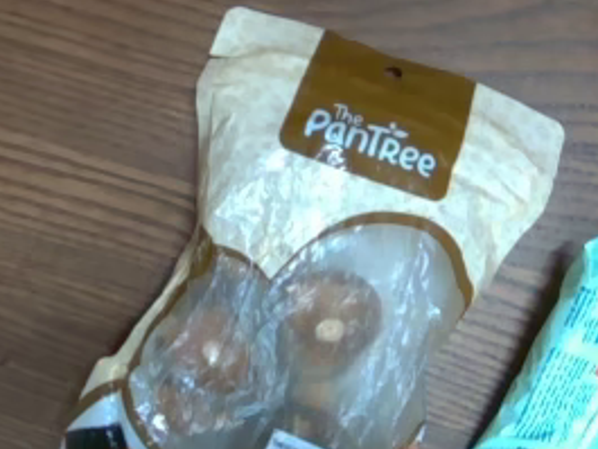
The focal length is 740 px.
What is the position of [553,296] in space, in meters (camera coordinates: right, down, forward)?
(0.109, 0.031, 0.320)

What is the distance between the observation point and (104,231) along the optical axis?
12.34 inches

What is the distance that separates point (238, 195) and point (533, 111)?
0.451ft

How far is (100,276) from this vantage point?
1.021 feet

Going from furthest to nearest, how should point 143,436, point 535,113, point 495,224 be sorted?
point 535,113, point 495,224, point 143,436

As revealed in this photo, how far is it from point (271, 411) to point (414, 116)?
0.130 metres

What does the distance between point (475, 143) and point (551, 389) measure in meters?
0.102

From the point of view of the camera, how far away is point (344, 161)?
0.289 meters

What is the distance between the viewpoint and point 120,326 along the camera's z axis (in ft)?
1.014

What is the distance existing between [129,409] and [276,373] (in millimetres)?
59

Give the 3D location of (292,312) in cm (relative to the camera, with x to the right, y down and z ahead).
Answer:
(-0.3, 3.4, 28.1)

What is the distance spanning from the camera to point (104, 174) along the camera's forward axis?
316mm

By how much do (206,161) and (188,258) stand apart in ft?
0.130

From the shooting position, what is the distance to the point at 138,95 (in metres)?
0.321

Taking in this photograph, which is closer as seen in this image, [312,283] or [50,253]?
[312,283]

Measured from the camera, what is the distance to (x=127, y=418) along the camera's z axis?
27.7 cm

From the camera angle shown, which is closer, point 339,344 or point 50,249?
point 339,344

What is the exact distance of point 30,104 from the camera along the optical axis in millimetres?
318

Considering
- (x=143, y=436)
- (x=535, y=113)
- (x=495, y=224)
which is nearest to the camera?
(x=143, y=436)

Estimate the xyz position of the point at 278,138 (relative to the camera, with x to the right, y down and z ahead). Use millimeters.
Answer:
(-9, -33, 290)

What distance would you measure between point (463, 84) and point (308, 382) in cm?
14.3

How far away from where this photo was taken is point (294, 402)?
10.88 inches

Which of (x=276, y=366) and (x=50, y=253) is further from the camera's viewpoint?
(x=50, y=253)
